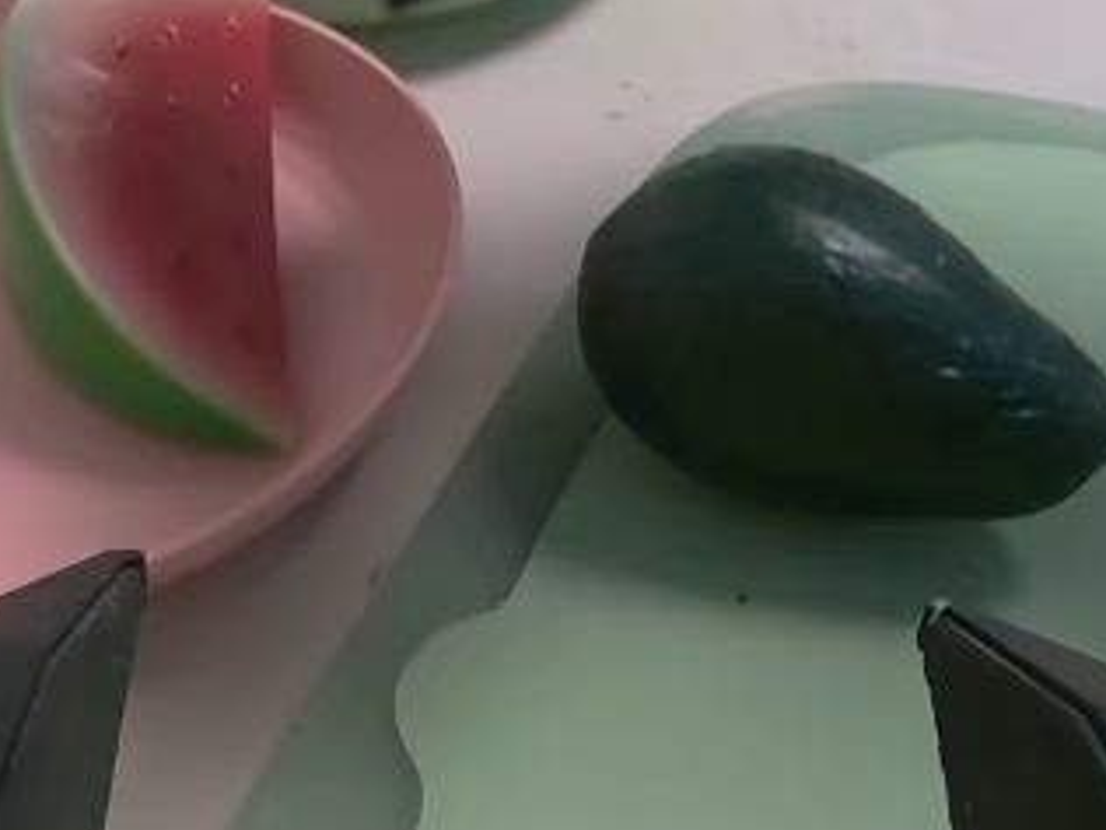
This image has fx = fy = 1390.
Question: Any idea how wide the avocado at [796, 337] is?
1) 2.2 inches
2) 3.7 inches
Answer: 1) 2.2 inches

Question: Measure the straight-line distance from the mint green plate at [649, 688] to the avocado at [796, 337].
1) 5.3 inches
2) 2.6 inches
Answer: 2) 2.6 inches

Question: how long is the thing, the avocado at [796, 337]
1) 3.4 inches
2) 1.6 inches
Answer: 1) 3.4 inches

